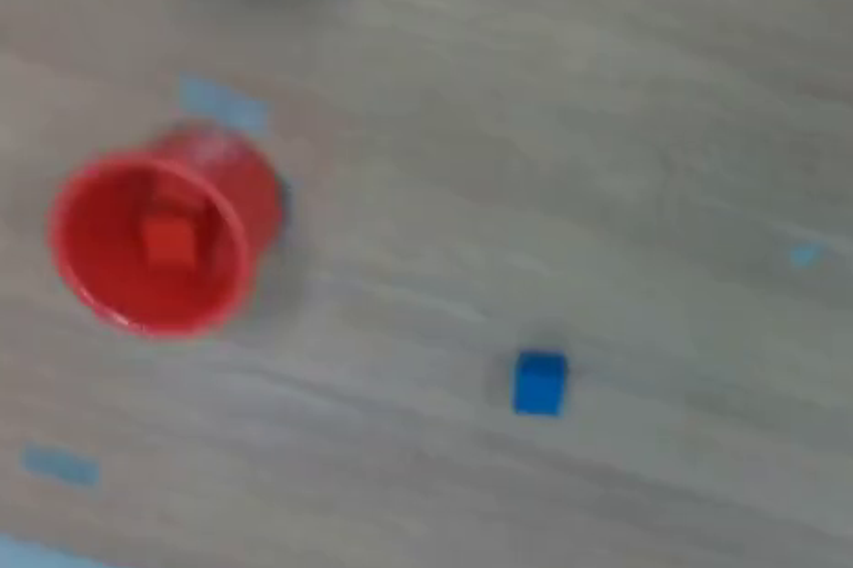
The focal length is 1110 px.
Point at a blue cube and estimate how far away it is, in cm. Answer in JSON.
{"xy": [540, 371], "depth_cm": 59.0}
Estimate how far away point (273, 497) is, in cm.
66.2
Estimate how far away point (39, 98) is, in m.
0.574
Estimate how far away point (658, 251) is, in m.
0.580
